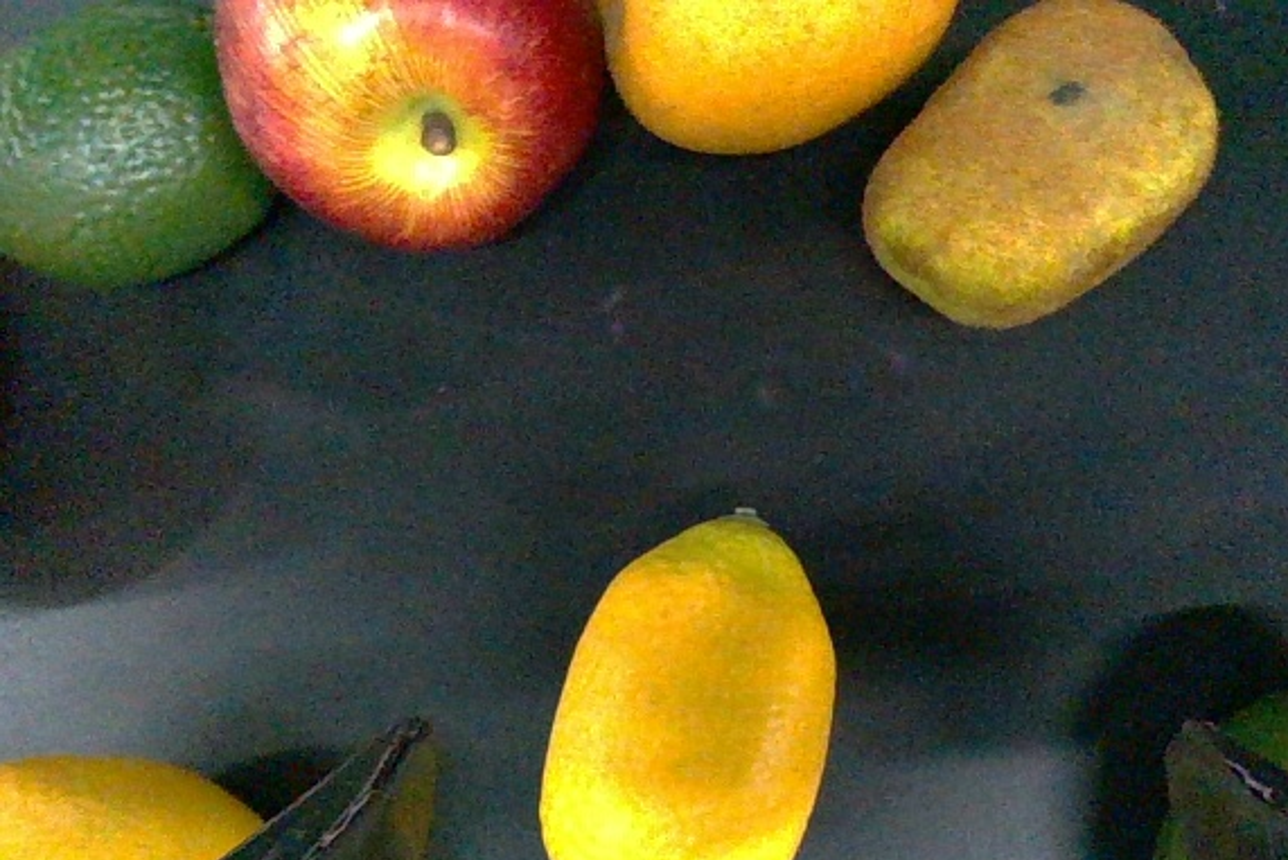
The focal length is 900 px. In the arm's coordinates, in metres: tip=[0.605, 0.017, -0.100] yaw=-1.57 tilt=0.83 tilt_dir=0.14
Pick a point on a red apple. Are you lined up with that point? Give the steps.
Red apple: at (411, 113)
Where the gripper would land if lowered straight down: (815, 781)
Offset right in the image ≈ -0.077 m
Offset up in the image ≈ 0.127 m
Image right, in the arm's axes = (cos(yaw), sin(yaw)) = (cos(-1.57), sin(-1.57)) = (0.001, -1.000)
Image up, in the arm's axes = (-sin(yaw), cos(yaw)) = (1.000, 0.001)
Move = offset right × image right + offset up × image up = -0.077 × (0.001, -1.000) + 0.127 × (1.000, 0.001) = (0.127, 0.077) m
Goal = tip + move = (0.605, 0.017) + (0.127, 0.077) = (0.732, 0.094) m
Distance to move = √(0.127² + 0.077²) = 0.149 m
Lined up (within 0.02 m)? 0.149 ≥ 0.02, so no
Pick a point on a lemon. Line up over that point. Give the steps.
Lemon: at (691, 725)
Where the gripper would land if lowered straight down: (815, 781)
Offset right in the image ≈ -0.021 m
Offset up in the image ≈ 0.009 m
Image right, in the arm's axes = (cos(yaw), sin(yaw)) = (cos(-1.57), sin(-1.57)) = (0.001, -1.000)
Image up, in the arm's axes = (-sin(yaw), cos(yaw)) = (1.000, 0.001)
Move = offset right × image right + offset up × image up = -0.021 × (0.001, -1.000) + 0.009 × (1.000, 0.001) = (0.009, 0.021) m
Goal = tip + move = (0.605, 0.017) + (0.009, 0.021) = (0.614, 0.038) m
Distance to move = √(0.009² + 0.021²) = 0.023 m
Lined up before the move (within 0.02 m)? 0.023 ≥ 0.02, so no
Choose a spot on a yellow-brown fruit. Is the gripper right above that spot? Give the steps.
Yellow-brown fruit: at (1036, 156)
Where the gripper would land if lowered straight down: (815, 781)
Offset right in the image ≈ 0.045 m
Offset up in the image ≈ 0.117 m
Image right, in the arm's axes = (cos(yaw), sin(yaw)) = (cos(-1.57), sin(-1.57)) = (0.001, -1.000)
Image up, in the arm's axes = (-sin(yaw), cos(yaw)) = (1.000, 0.001)
Move = offset right × image right + offset up × image up = 0.045 × (0.001, -1.000) + 0.117 × (1.000, 0.001) = (0.117, -0.045) m
Goal = tip + move = (0.605, 0.017) + (0.117, -0.045) = (0.722, -0.028) m
Distance to move = √(0.117² + (-0.045)²) = 0.125 m
Lined up (within 0.02 m)? 0.125 ≥ 0.02, so no
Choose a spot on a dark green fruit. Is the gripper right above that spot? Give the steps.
Dark green fruit: at (127, 136)
Where the gripper would land if lowered straight down: (815, 781)
Offset right in the image ≈ -0.150 m
Offset up in the image ≈ 0.137 m
Image right, in the arm's axes = (cos(yaw), sin(yaw)) = (cos(-1.57), sin(-1.57)) = (0.001, -1.000)
Image up, in the arm's axes = (-sin(yaw), cos(yaw)) = (1.000, 0.001)
Move = offset right × image right + offset up × image up = -0.150 × (0.001, -1.000) + 0.137 × (1.000, 0.001) = (0.137, 0.150) m
Goal = tip + move = (0.605, 0.017) + (0.137, 0.150) = (0.742, 0.167) m
Distance to move = √(0.137² + 0.150²) = 0.203 m
Lined up (within 0.02 m)? 0.203 ≥ 0.02, so no
